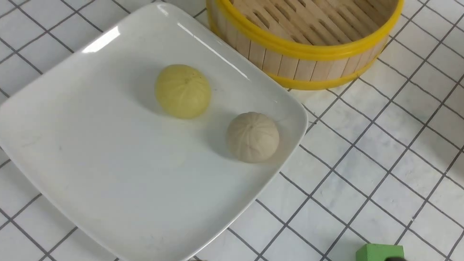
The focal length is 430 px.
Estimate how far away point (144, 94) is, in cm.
45.5
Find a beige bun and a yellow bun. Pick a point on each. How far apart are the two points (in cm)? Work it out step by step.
Beige bun: at (252, 137), depth ≈ 40.6 cm
Yellow bun: at (182, 91), depth ≈ 41.5 cm
Difference in the image plane ≈ 8.2 cm
Depth difference = 41.5 − 40.6 = 0.9 cm
Straight-line distance = √(difference in the image plane² + depth difference²) = √(8.2² + 0.9²) = 8.2 cm
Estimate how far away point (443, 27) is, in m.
0.56
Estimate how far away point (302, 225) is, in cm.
42.4
